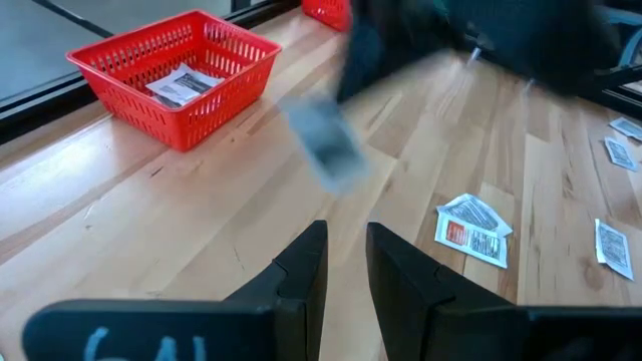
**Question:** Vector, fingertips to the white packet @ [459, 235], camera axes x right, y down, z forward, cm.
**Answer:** [11.0, 2.6, 17.6]

